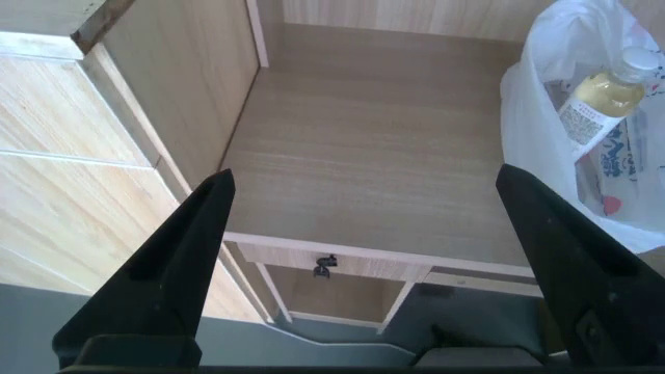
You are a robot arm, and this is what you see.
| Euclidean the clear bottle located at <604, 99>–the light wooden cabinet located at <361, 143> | 11.6 inches |
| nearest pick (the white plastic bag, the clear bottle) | the clear bottle |
